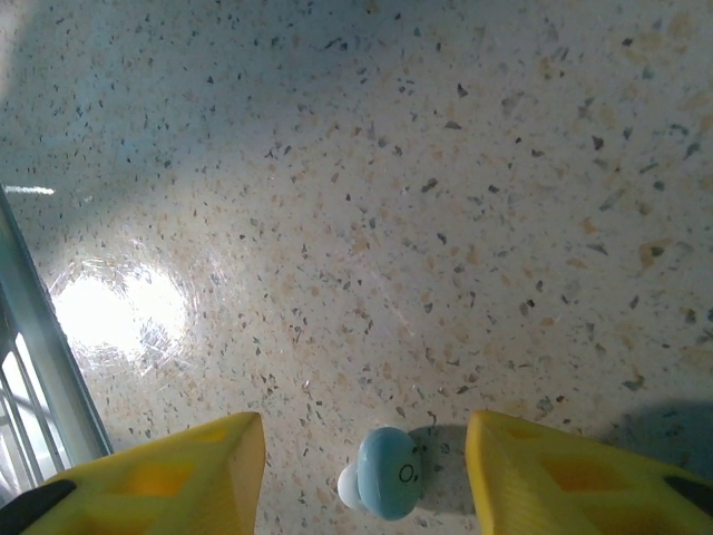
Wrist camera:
- estimated 3D distance, the table near 368,223 to pixel 490,166: 0.034 meters.
- estimated 3D distance, pixel 275,208 to pixel 56,348: 0.172 meters.
- estimated 3D distance, pixel 329,91 to pixel 420,327: 0.067 meters.
- estimated 3D distance, pixel 273,98 to pixel 333,487: 0.116 meters.
- distance camera to pixel 329,91: 0.117 meters.
- farther from camera (pixel 56,348 vs pixel 273,98): Pixel 56,348.
- sensor-to-table near 368,223 distance: 0.114 meters.
- viewer distance to pixel 490,166: 0.096 meters.
